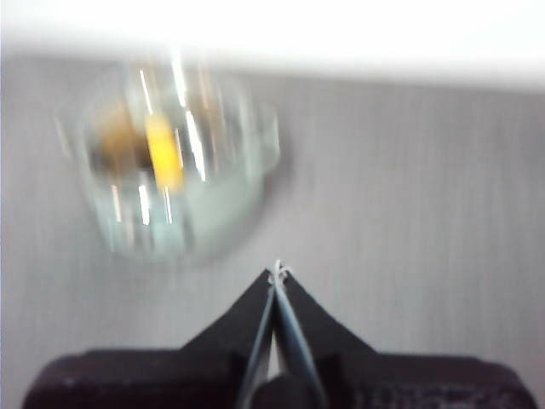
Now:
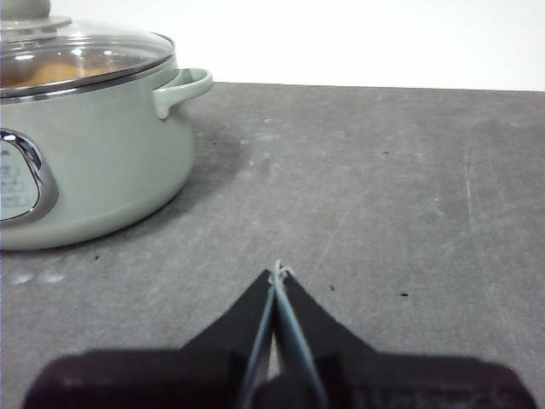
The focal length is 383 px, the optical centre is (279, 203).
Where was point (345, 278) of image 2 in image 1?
[362, 278]
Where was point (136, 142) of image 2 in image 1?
[236, 191]
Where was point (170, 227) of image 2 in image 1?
[252, 231]
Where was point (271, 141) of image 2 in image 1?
[317, 146]
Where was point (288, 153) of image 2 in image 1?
[330, 161]
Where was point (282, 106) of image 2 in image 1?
[327, 101]
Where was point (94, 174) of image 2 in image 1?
[214, 214]
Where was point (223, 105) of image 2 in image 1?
[278, 98]
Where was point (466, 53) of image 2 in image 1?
[494, 51]
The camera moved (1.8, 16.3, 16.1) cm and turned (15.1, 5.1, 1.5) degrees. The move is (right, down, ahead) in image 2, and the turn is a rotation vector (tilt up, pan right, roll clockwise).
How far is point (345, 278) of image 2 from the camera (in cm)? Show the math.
In image 1: (362, 278)
Lens distortion: small
With the camera's turn undone = (362, 278) rotated by (-15.1, -5.1, -1.5) degrees = (336, 387)
Shift in y = 387 - 278 = 109 px
Pixels from centre = 387 - 203 = 184 px
Depth = (focal length · move down - pixels from centre · move ahead) / shift = (383 · 16.3 - 184 · 16.1) / 109 = (6242.9 - 2962.4) / 109 = 3280.5 / 109 = 30.1 cm
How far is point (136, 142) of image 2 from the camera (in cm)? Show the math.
In image 1: (236, 191)
Lens distortion: small
With the camera's turn undone = (236, 191) rotated by (-15.1, -5.1, -1.5) degrees = (200, 296)
Shift in y = 296 - 142 = 154 px
Pixels from centre = 296 - 203 = 93 px
Depth = (focal length · move down - pixels from centre · move ahead) / shift = (383 · 16.3 - 93 · 16.1) / 154 = (6242.9 - 1497.3) / 154 = 4745.6 / 154 = 30.8 cm
